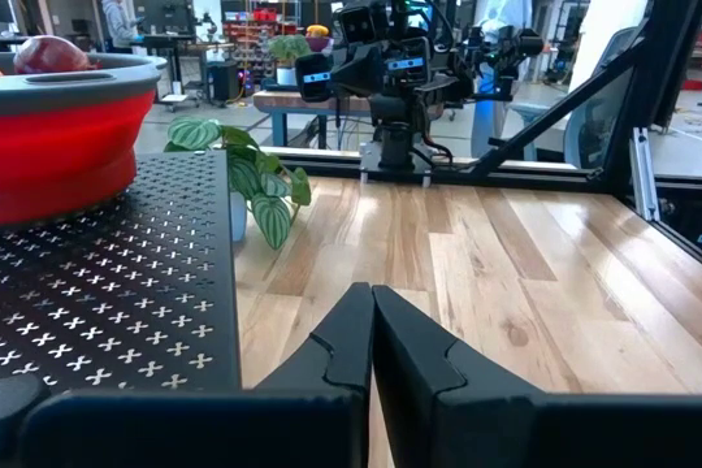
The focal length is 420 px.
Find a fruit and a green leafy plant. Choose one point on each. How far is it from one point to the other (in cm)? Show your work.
Fruit: at (50, 53), depth ~ 28.6 cm
Green leafy plant: at (269, 183), depth ~ 45.7 cm
Difference across the image ~ 14.2 cm
Depth difference = 45.7 - 28.6 = 17.1 cm
Total distance = sqrt(difference across the image**2 + depth difference**2) = sqrt(14.2**2 + 17.1**2) = 22.2 cm
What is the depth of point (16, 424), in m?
0.108
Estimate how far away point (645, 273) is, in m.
0.445
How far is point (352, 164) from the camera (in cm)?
79.9
